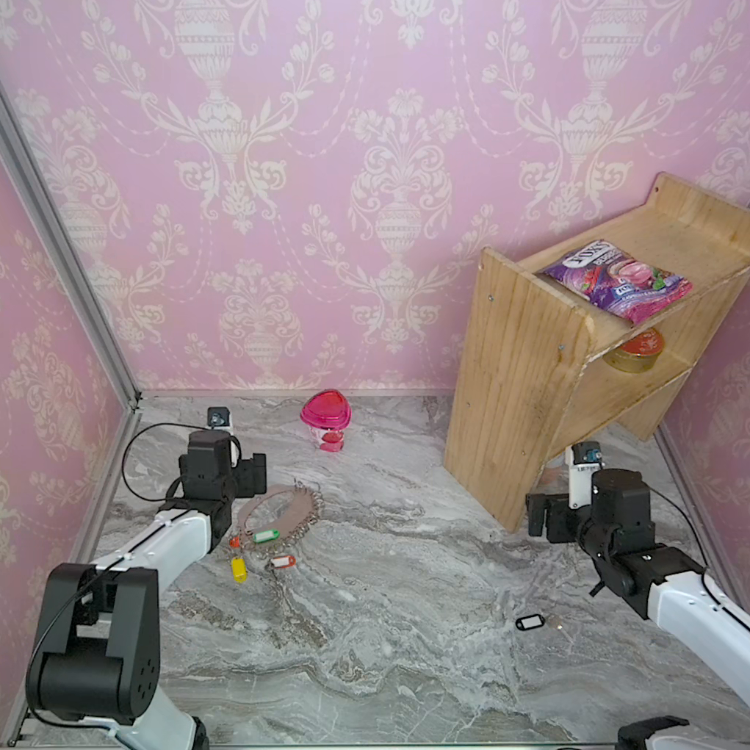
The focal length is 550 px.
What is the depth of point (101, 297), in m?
1.08
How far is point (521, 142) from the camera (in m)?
0.86
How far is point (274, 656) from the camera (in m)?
0.86
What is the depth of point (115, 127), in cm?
85.2
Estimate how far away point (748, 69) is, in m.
0.78
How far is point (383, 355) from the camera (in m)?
1.19
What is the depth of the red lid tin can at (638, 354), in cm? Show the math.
Physical span: about 10.1 cm
Edge pixels: (613, 369), (664, 340)
Span in pixels = sqrt((664 - 613)^2 + (369 - 340)^2) = 59 px
Depth = focal length * physical span / span in pixels = 550 * 10.1 / 59 = 94.2 cm
